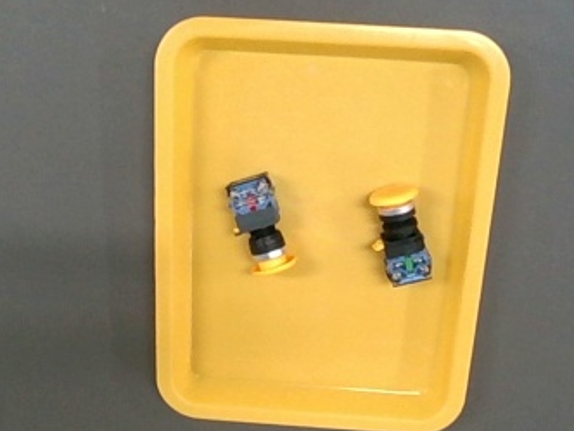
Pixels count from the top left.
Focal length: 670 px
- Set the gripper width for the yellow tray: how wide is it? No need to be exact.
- The yellow tray: about 26 cm.
